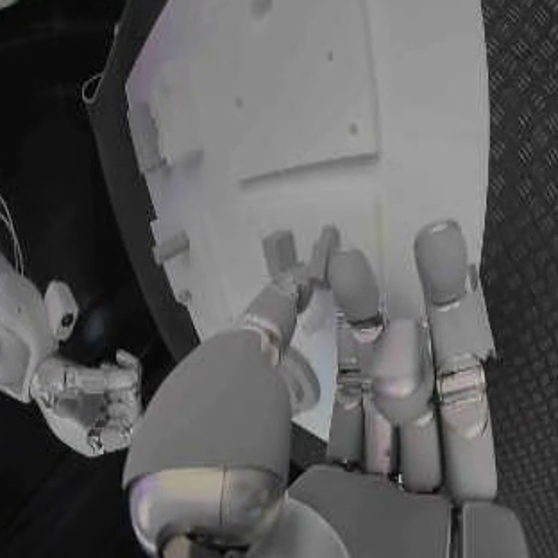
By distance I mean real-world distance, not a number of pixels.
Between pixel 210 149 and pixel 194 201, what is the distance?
2.19 inches

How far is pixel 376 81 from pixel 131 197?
0.415 metres

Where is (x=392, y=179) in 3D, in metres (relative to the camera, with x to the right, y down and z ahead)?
(0.058, -0.044, 0.117)

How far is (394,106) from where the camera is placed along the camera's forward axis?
0.338 ft

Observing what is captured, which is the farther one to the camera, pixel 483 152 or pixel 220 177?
pixel 220 177

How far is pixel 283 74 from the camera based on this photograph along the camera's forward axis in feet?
0.413

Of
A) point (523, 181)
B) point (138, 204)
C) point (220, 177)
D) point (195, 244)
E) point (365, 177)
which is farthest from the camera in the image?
point (138, 204)

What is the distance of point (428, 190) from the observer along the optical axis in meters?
0.105

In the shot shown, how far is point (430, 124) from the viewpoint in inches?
3.71

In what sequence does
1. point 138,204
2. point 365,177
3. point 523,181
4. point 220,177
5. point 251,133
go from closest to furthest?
point 523,181 < point 365,177 < point 251,133 < point 220,177 < point 138,204

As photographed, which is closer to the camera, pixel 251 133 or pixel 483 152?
pixel 483 152

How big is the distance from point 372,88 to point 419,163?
40 mm

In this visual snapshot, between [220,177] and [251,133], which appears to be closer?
[251,133]

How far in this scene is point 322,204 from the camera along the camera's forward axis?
13.8 cm

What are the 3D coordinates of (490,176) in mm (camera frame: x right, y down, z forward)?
(92, -43, 80)

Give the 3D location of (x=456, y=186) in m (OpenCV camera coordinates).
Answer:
(0.082, -0.039, 0.094)

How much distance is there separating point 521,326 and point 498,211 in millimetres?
51

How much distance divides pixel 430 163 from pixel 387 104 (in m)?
0.032

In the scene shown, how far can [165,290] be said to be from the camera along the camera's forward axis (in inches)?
16.60

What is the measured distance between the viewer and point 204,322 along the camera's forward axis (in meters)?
0.327

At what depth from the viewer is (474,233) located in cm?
9.3

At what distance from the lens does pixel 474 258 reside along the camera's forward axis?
0.322 feet

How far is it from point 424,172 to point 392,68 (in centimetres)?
4.5
